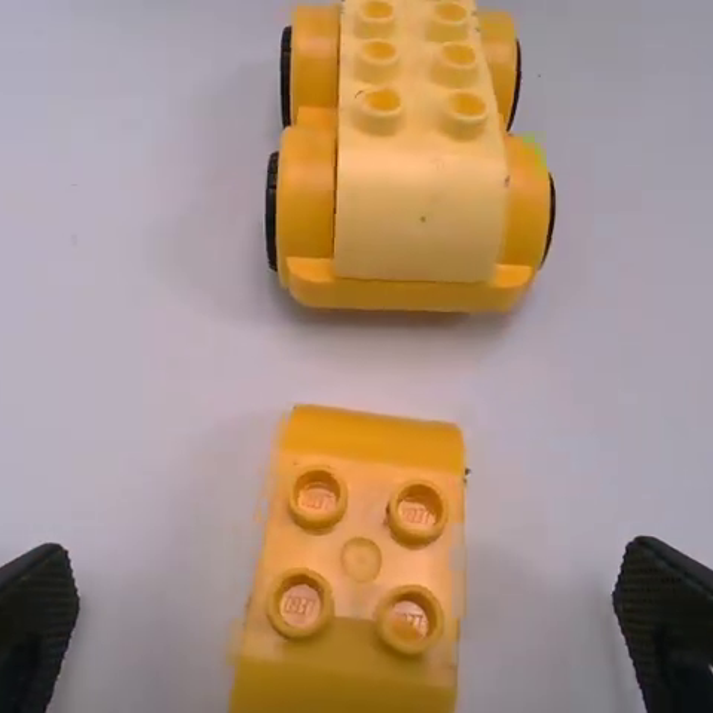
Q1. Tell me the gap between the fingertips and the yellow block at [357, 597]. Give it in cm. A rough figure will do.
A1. 1 cm

